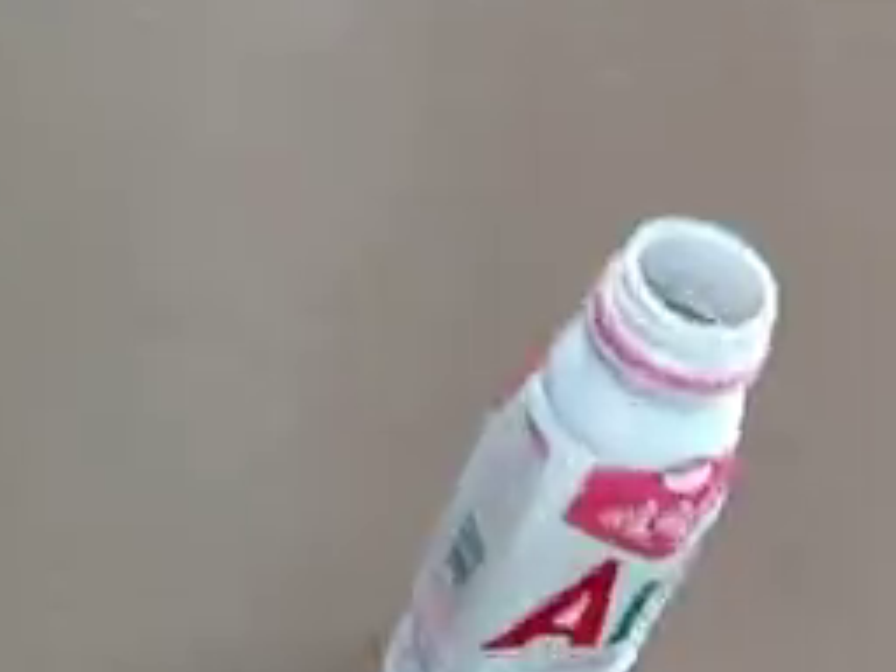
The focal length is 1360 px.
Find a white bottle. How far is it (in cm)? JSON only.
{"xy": [593, 484], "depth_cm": 31.0}
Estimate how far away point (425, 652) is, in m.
0.38
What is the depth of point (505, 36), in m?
0.67
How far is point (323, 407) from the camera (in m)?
0.48
